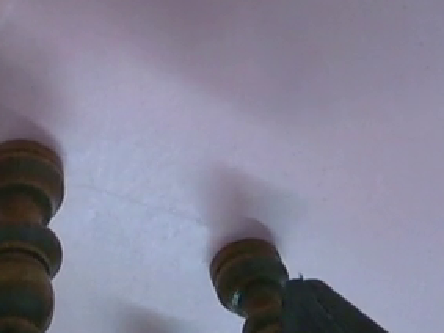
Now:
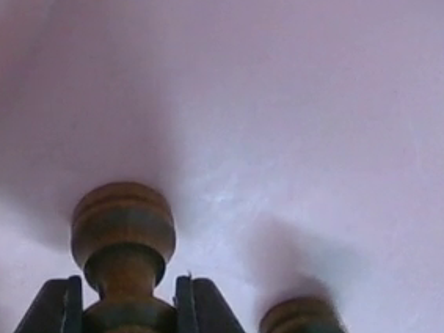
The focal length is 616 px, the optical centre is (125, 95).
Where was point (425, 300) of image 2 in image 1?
[358, 245]
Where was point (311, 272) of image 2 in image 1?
[253, 215]
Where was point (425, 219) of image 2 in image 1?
[353, 167]
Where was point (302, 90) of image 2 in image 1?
[240, 46]
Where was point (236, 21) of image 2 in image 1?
out of view
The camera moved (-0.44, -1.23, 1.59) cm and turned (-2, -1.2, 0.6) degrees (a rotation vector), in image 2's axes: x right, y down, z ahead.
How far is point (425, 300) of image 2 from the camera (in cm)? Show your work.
Same point in image 1: (358, 245)
Lens distortion: small
Without the rotation = (358, 245) rotated by (2, 1.2, -0.6) degrees = (372, 221)
Shift in y = 221 − 300 = -79 px
Pixels from centre = 221 − 95 = 126 px
Depth = (focal length × move down − pixels from centre × move ahead) ÷ shift = (616 × (-1.23) − 126 × 1.59) ÷ (-79) = (-757.68 − 200.34) ÷ (-79) = -958.02 ÷ (-79) = 12.1 cm
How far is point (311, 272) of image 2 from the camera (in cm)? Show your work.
Same point in image 1: (253, 215)
Lens distortion: small
Without the rotation = (253, 215) rotated by (2, 1.2, -0.6) degrees = (267, 192)
Shift in y = 192 − 272 = -80 px
Pixels from centre = 192 − 95 = 97 px
Depth = (focal length × move down − pixels from centre × move ahead) ÷ shift = (616 × (-1.23) − 97 × 1.59) ÷ (-80) = (-757.68 − 154.23) ÷ (-80) = -911.91 ÷ (-80) = 11.4 cm
